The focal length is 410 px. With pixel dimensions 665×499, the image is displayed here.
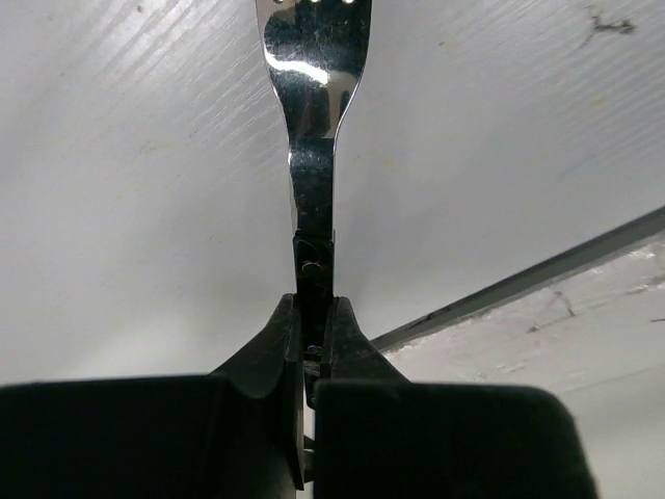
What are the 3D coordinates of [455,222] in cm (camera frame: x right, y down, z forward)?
(4.5, -1.2, 15.1)

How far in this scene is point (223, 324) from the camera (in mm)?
189

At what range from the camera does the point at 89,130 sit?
128mm

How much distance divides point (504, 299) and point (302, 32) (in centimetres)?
14.1

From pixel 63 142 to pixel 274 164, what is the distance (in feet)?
0.226

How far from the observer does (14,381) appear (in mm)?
220

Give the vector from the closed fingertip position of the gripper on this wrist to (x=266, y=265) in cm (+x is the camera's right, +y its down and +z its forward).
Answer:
(-2.2, -1.2, 1.5)

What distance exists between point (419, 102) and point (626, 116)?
0.212 ft

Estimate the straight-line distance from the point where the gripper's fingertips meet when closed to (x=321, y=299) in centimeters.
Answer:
2.4

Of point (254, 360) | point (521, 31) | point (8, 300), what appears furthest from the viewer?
point (8, 300)

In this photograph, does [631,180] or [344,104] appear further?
[631,180]

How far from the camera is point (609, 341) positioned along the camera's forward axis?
0.188 m

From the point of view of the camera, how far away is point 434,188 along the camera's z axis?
0.464ft

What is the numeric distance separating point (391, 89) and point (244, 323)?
0.121 metres

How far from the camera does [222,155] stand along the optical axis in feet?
0.439

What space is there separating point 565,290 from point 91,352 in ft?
0.739

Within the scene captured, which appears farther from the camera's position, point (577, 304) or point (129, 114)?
point (577, 304)

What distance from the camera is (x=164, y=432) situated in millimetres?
31

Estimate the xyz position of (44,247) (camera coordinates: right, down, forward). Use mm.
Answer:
(-116, -3, 160)

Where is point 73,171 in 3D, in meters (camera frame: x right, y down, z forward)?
(-0.090, -0.029, 0.138)

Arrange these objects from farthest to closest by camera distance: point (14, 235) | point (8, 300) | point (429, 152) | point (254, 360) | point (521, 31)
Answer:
point (8, 300)
point (14, 235)
point (429, 152)
point (521, 31)
point (254, 360)

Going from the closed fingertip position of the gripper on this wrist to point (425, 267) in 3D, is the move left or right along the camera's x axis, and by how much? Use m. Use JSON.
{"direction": "right", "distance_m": 0.042}

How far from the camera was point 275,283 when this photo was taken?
171mm

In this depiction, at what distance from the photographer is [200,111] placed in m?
0.124

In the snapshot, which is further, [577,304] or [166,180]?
[577,304]

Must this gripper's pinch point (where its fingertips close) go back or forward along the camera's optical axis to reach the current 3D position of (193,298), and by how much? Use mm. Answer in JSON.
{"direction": "forward", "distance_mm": 28}

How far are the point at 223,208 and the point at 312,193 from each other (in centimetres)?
5.4
